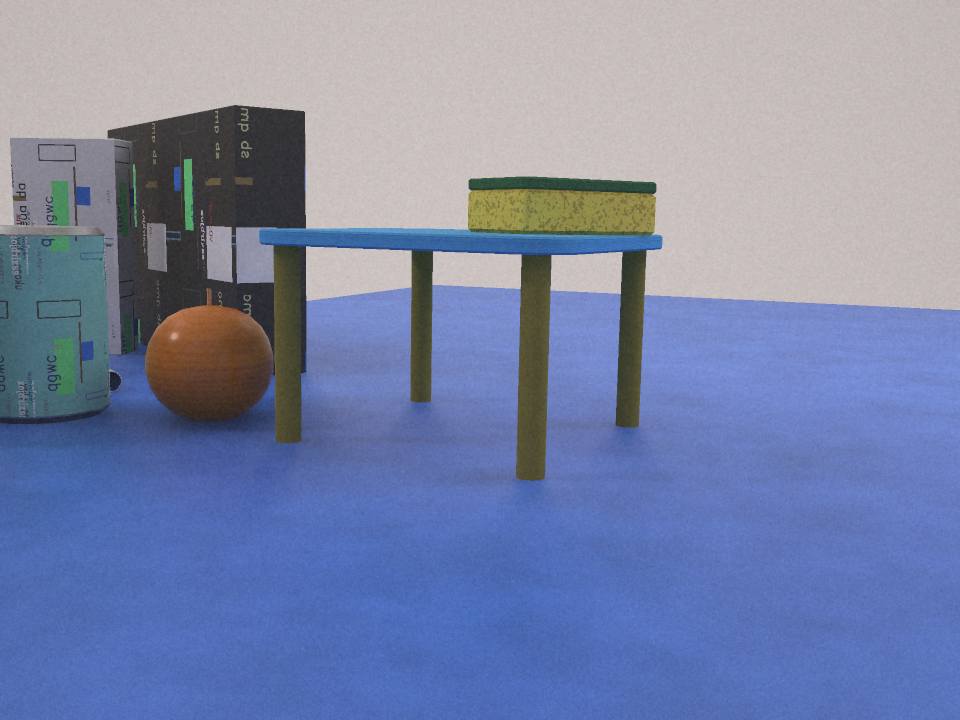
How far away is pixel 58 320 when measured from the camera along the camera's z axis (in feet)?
1.80

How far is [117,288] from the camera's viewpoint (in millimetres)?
813

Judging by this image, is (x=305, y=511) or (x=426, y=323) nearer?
(x=305, y=511)

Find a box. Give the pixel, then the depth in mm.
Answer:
(215, 211), 731 mm

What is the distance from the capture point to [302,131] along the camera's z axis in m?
0.72

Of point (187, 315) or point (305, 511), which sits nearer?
point (305, 511)

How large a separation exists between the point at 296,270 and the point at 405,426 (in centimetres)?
11.5

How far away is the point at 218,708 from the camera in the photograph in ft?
0.79

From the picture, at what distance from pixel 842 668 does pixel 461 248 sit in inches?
9.69

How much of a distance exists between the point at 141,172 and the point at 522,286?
1.760ft

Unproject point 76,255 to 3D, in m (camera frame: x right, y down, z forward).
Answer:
(-0.226, -0.059, 0.551)

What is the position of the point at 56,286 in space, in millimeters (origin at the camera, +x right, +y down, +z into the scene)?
(-235, -41, 545)

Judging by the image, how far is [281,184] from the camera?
28.32 inches

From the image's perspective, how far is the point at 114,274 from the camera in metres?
0.81

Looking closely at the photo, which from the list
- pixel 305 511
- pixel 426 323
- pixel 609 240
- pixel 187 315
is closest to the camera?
pixel 305 511

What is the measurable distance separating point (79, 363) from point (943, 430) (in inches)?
19.91

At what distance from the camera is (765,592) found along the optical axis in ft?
1.06

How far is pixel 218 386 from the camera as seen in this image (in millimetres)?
540
